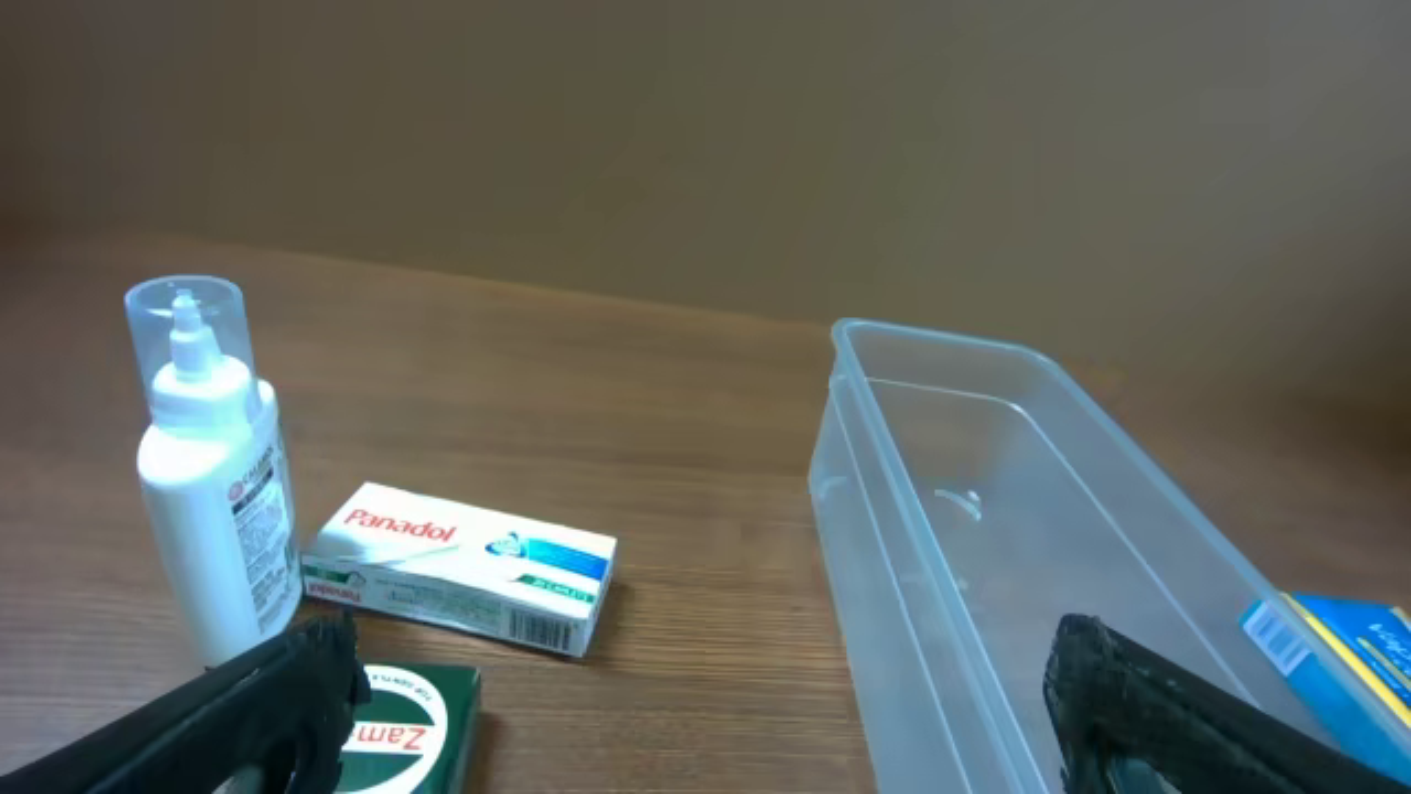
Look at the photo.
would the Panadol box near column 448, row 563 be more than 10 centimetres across No
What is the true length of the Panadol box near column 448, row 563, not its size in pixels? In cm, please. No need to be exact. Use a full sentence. The length of the Panadol box near column 448, row 563 is about 12 centimetres.
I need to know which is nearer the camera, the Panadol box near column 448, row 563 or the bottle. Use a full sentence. Weighing the Panadol box near column 448, row 563 against the bottle for camera distance, the nearer is the bottle.
